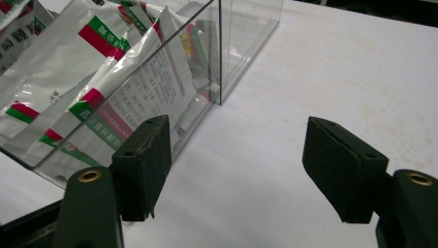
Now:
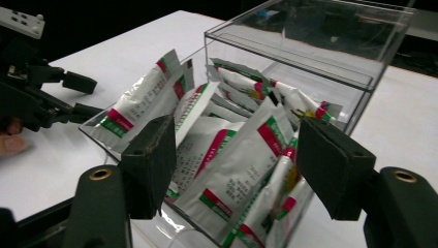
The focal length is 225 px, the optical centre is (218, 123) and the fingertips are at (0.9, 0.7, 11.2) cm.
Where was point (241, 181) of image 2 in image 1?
[72, 94]
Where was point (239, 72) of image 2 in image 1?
out of view
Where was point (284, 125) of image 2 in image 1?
[124, 31]
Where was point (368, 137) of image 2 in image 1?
[269, 65]
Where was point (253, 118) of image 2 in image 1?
[66, 17]
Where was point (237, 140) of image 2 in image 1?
[47, 44]
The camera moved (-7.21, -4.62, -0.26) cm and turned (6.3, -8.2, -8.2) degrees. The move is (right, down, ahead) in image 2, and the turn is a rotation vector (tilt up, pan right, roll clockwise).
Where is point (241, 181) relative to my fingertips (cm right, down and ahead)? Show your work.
Same point in image 1: (72, 94)
Lens distortion: small
Without the rotation = (72, 94) rotated by (-6.3, 8.2, 8.2) degrees = (119, 104)
Parallax in x = 119 - 241 = -122 px
Pixels from centre = 119 - 218 = -99 px
Depth = (focal length × move right - pixels from centre × move ahead) / parallax = (225 × (-7.21) - (-99) × (-0.26)) / (-122) = (-1622.25 - 25.74) / (-122) = -1647.99 / (-122) = 13.5 cm
Right of the camera = (x - centre x) × depth / focal length = (241 - 218) × 13.5 / 225 = 1.4 cm
Down from the camera = (y - centre y) × depth / focal length = (181 - 123) × 13.5 / 225 = 3.5 cm
Offset = (right, down, depth) - fingertips = (1.4, 3.5, 13.5) - (0.9, 0.7, 11.2) = (0.5, 2.8, 2.3) cm
Between the fingers? no
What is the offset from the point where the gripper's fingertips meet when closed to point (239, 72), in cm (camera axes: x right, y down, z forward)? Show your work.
Same point in image 1: out of view, so can't triangulate
Depth by eye ≈ 21.2 cm
Right of the camera = (x - centre x) × depth / focal length = (239 - 218) × 21.2 / 225 = 2.0 cm
Down from the camera = (y - centre y) × depth / focal length = (72 - 123) × 21.2 / 225 = -4.8 cm
Offset = (right, down, depth) - fingertips = (2.0, -4.8, 21.2) - (0.9, 0.7, 11.2) = (1.1, -5.5, 10.0) cm
Between the fingers? no
